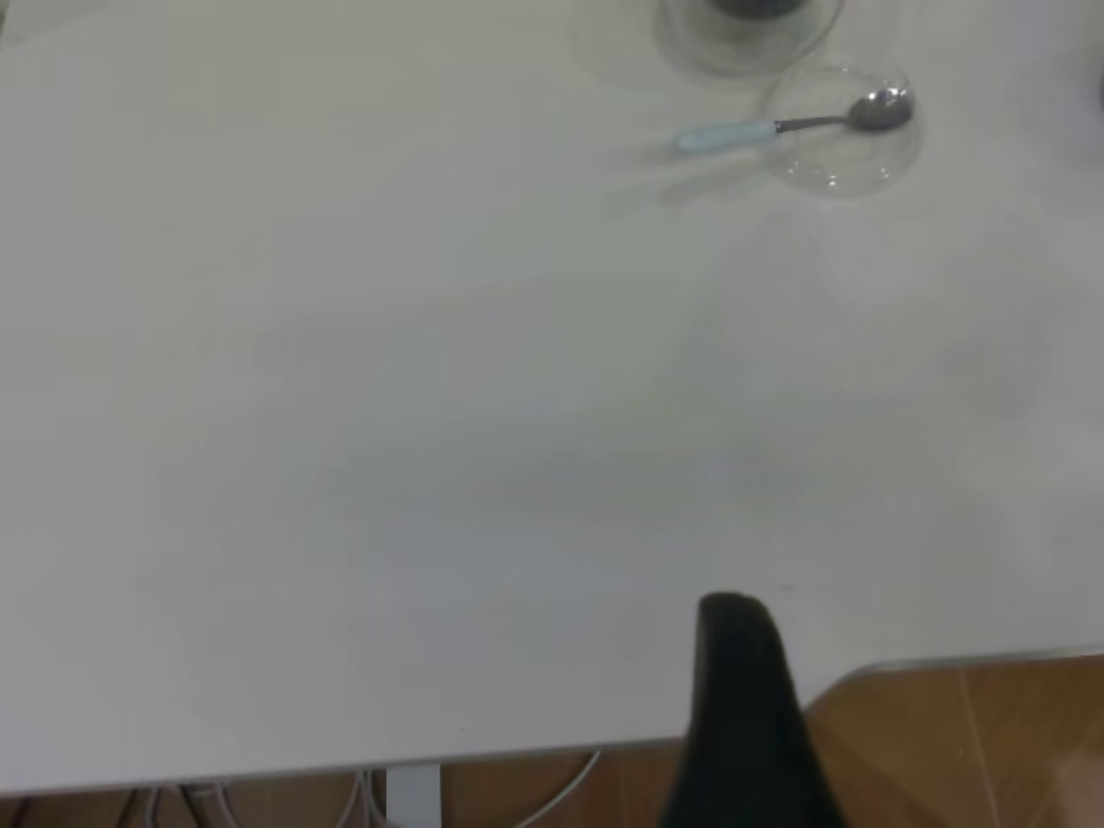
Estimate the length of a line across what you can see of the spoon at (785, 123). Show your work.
Real size ≈ 13.2 cm
Endpoints: (672, 139), (913, 105)
Size in pixels = √((913 − 672)² + (139 − 105)²) = 243 px
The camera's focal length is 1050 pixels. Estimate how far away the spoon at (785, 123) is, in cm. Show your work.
Distance from the camera = focal length × real size / size in pixels = 1050 × 13.2 / 243 = 57.0 cm
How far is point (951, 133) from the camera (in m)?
0.576
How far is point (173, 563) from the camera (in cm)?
49.6
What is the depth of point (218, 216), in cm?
57.6
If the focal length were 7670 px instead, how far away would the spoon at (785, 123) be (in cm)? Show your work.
Distance from the camera = focal length × real size / size in pixels = 7670 × 13.2 / 243 = 416.6 cm
